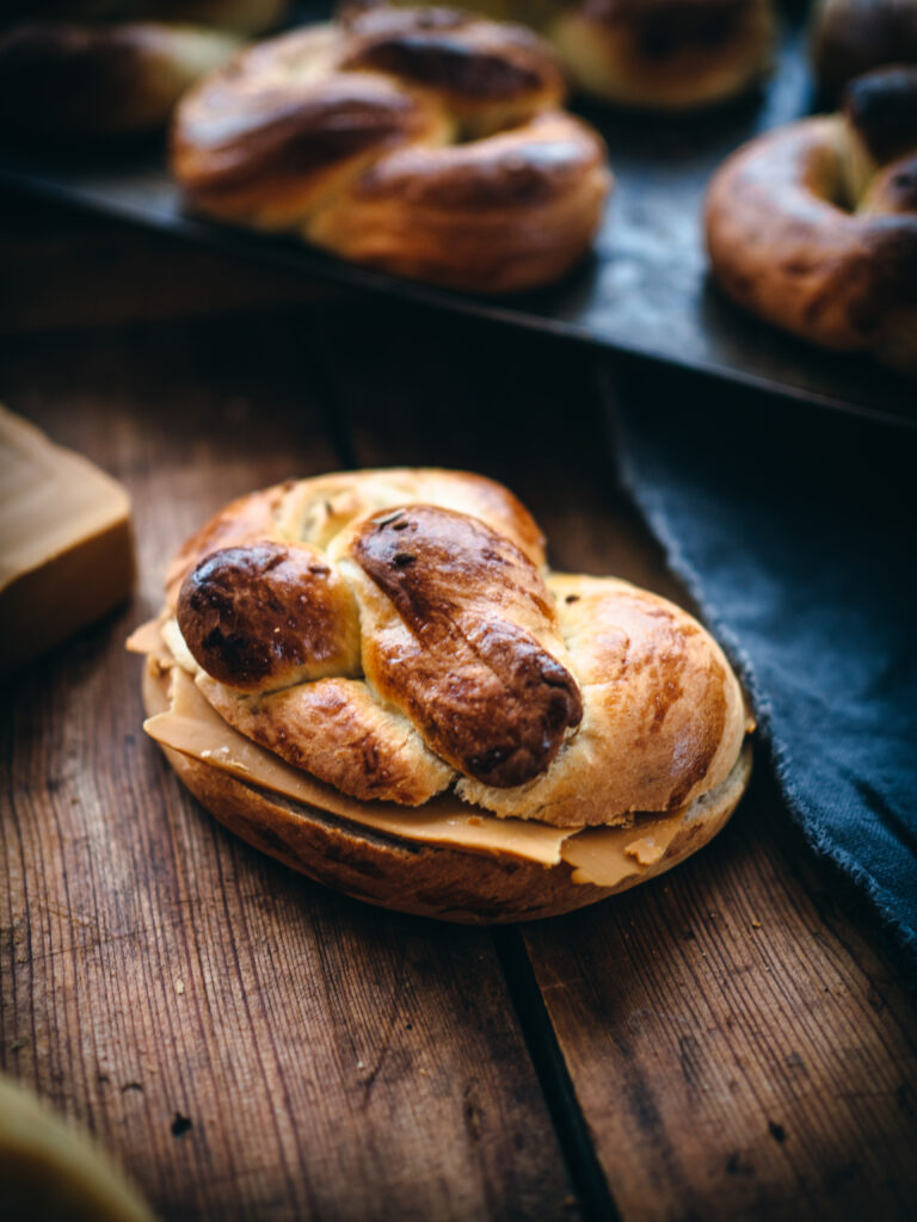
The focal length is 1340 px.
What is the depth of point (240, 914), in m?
0.255
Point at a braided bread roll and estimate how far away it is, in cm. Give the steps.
Location: (437, 699)
Endpoints: (167, 606), (740, 797)
Size in the image = √((740 − 167)² + (797 − 606)²) = 604 px
Actual size ≈ 11.0 cm
Depth = focal length × actual size / size in the image = 1340 × 11.0 / 604 = 24.4 cm
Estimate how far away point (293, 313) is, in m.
0.415
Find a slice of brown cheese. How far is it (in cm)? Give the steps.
Location: (393, 819)
Endpoints: (148, 721), (657, 863)
Size in the image = √((657 − 148)² + (863 − 721)²) = 528 px
Actual size ≈ 9.4 cm
Depth = focal length × actual size / size in the image = 1340 × 9.4 / 528 = 23.9 cm
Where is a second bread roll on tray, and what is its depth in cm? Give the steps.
Location: (402, 149)
Endpoints: (179, 112), (608, 183)
Size in the image = √((608 − 179)² + (183 − 112)²) = 435 px
Actual size ≈ 11.1 cm
Depth = focal length × actual size / size in the image = 1340 × 11.1 / 435 = 34.2 cm
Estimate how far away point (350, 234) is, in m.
0.339
